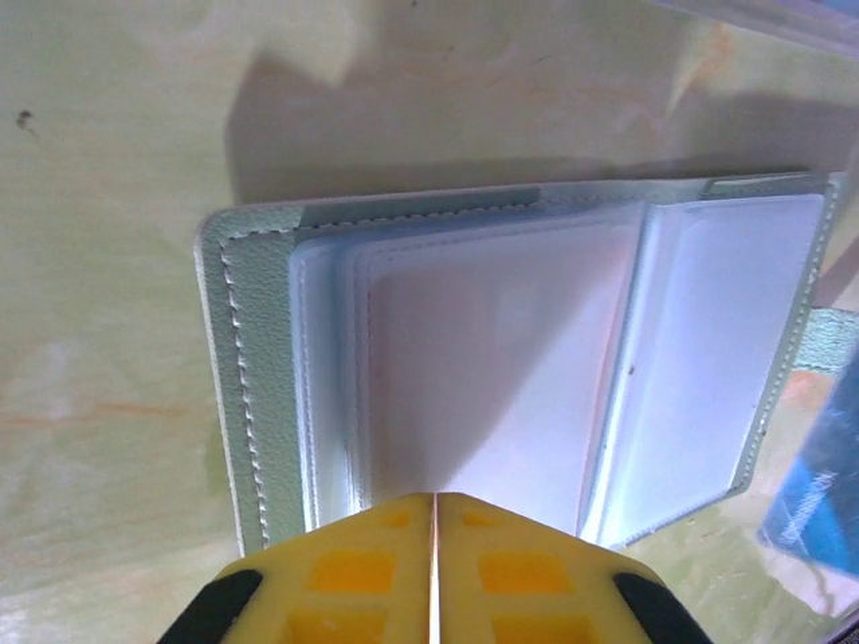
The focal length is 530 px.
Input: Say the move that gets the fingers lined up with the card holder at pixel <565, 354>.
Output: 2.5cm to the right; 1.7cm up
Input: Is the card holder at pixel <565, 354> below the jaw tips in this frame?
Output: no
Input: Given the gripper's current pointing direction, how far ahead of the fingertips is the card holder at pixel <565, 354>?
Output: 1.8cm
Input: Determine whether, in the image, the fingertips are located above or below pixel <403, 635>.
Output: above
